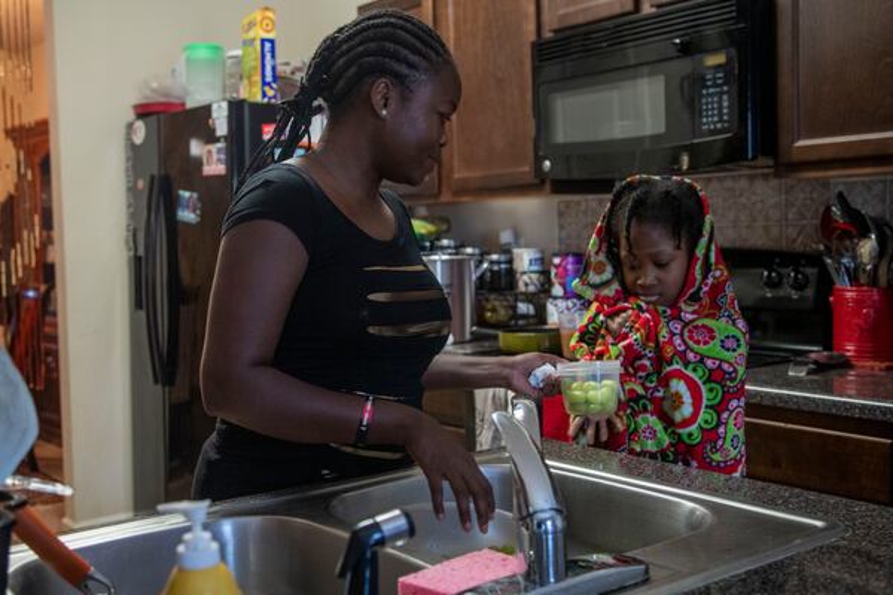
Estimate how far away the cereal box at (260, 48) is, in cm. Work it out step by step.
Edges: (260, 7), (263, 102)
Actual size ≈ 32.7 cm
Apparent size = √((263 − 260)² + (102 − 7)²) = 95 px
Focal length ≈ 1020 px
Depth = focal length × actual size ÷ apparent size = 1020 × 32.7 ÷ 95 = 351.1 cm
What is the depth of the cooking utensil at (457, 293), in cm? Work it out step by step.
Edges: (442, 253), (467, 341)
Actual size ≈ 30.6 cm
Apparent size = √((467 − 442)² + (341 − 253)²) = 91 px
Depth = focal length × actual size ÷ apparent size = 1020 × 30.6 ÷ 91 = 343.0 cm
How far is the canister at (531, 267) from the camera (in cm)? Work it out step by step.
Edges: (529, 247), (529, 293)
Actual size ≈ 15.7 cm
Apparent size = 293 − 247 = 46 px
Depth = focal length × actual size ÷ apparent size = 1020 × 15.7 ÷ 46 = 348.1 cm
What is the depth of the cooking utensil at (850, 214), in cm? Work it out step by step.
Edges: (835, 196), (870, 232)
Actual size ≈ 12.1 cm
Apparent size = √((870 − 835)² + (232 − 196)²) = 50 px
Depth = focal length × actual size ÷ apparent size = 1020 × 12.1 ÷ 50 = 246.8 cm
